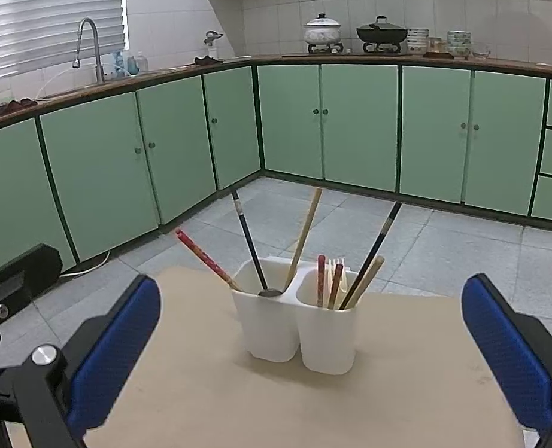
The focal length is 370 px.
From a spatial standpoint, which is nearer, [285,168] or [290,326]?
[290,326]

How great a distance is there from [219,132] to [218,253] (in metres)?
0.76

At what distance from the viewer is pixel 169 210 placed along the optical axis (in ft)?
6.04

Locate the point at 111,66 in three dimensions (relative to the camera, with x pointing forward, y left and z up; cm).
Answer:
(186.4, 99.6, 88.9)

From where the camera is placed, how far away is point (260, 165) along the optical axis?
7.876 ft

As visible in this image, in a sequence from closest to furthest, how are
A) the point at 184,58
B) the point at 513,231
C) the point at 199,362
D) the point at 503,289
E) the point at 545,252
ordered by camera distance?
the point at 199,362 < the point at 503,289 < the point at 545,252 < the point at 513,231 < the point at 184,58

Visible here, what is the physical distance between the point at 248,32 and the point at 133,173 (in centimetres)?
169.1

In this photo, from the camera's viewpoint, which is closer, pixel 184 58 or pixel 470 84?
pixel 470 84

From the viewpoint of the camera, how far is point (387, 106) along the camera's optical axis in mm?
1726

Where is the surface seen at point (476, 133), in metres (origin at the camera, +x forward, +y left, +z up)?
(1.496, -0.933, 0.409)

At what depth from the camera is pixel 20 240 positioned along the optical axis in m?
1.26

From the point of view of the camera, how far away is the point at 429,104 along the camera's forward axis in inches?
62.24

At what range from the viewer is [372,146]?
6.165 ft

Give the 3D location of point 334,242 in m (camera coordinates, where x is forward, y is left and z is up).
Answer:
(1.653, -0.265, -0.086)

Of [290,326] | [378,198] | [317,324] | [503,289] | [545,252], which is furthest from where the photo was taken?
[378,198]

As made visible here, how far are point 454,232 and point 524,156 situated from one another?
500mm

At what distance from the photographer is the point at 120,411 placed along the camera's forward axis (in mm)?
391

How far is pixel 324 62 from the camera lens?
5.970ft

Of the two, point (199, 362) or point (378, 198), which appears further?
point (378, 198)

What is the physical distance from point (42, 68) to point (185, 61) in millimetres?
1032

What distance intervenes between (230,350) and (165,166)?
1431 millimetres

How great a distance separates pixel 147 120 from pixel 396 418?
1600mm

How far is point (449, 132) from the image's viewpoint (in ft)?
5.19
